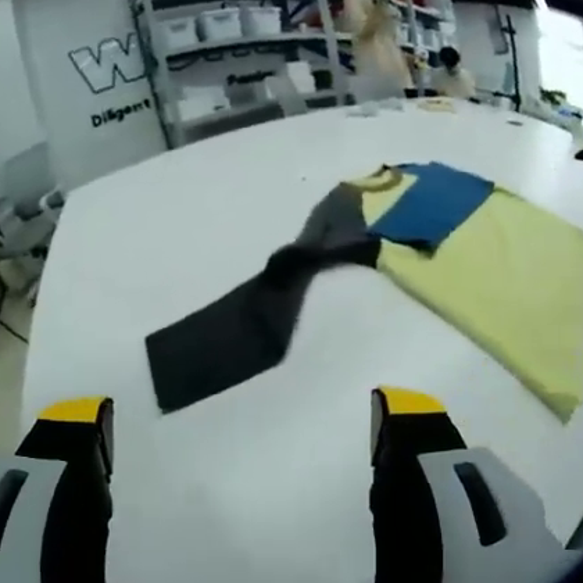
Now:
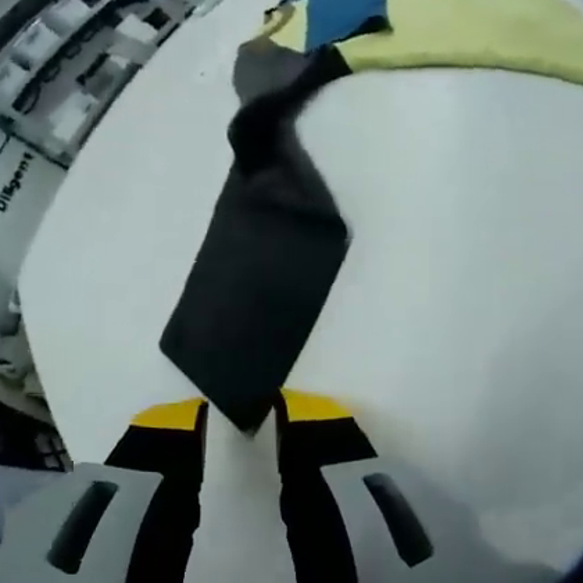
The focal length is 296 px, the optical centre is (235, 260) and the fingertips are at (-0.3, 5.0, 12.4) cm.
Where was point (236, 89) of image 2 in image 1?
[307, 221]
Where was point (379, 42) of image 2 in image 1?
[411, 259]
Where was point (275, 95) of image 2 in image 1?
[313, 250]
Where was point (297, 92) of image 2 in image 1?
[329, 257]
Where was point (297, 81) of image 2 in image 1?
[335, 250]
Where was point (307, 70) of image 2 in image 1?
[348, 246]
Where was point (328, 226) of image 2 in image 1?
[273, 348]
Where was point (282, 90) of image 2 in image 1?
[320, 250]
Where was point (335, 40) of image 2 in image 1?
[387, 237]
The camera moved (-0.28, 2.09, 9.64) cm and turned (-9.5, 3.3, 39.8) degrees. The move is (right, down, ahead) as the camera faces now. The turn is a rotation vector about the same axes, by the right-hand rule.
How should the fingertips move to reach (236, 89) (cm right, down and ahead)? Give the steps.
In image 1: (307, 221)
Lens distortion: too large to triangulate
Estimated depth ~ 26.5 cm
Right of the camera ~ 0.1 cm
Down from the camera ~ -17.3 cm
From the fingertips = (right, down, depth) - fingertips = (0.1, -17.3, 26.5) - (-0.3, 5.0, 12.4) = (0.4, -22.3, 14.1) cm
Between the fingers? no
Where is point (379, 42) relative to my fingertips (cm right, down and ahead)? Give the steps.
In image 1: (411, 259)
Lens distortion: too large to triangulate
Estimated depth ~ 16.7 cm
Right of the camera ~ 11.5 cm
Down from the camera ~ -17.4 cm
From the fingertips = (right, down, depth) - fingertips = (11.5, -17.4, 16.7) - (-0.3, 5.0, 12.4) = (11.8, -22.4, 4.3) cm
Between the fingers? no
